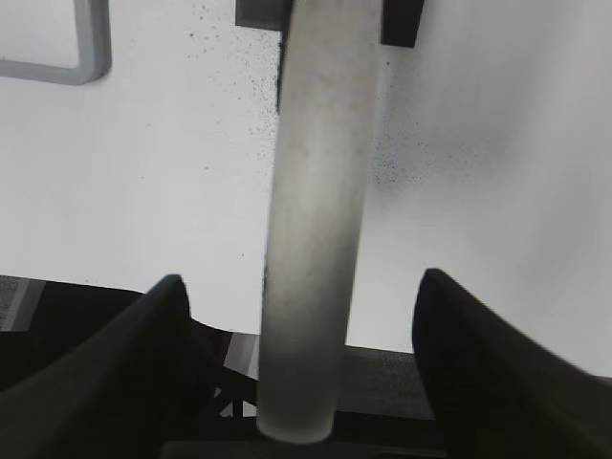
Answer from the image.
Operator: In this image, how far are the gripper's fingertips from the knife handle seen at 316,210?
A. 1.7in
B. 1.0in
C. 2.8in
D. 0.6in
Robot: A
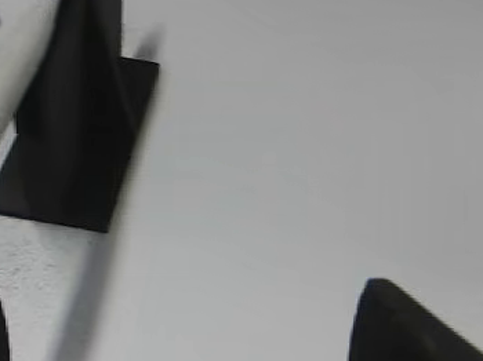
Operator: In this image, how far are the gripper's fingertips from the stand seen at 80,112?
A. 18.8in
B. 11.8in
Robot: B
